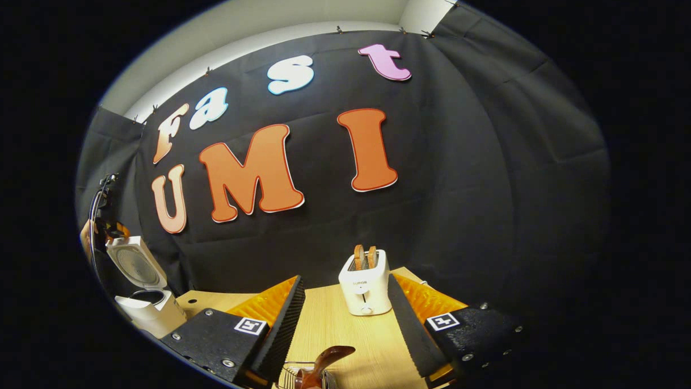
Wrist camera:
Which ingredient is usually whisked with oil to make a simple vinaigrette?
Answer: Vinegar
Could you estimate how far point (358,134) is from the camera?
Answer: From the viewpoint of this photo, point (358,134) is 56.6 cm away.
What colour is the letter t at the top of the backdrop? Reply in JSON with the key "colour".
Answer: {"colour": "pink"}
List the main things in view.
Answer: Toaster, bread slices, letters, black curtain, table, open-lidded appliance, gripper fingers
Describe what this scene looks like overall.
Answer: A fisheye view shows a light wooden table in front of a black cloth backdrop with large decorative letters on it. Two black and orange gripper fingers reach in from the bottom, with a toaster beyond them. An appliance with its lid open stands on the left, and a brown handled object is near the bottom edge.
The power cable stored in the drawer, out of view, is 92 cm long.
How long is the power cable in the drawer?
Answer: The power cable in the drawer is 92 cm long.
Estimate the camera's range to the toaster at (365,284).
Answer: Seen from the camera, the toaster at (365,284) lies at a depth of 38.4 cm.
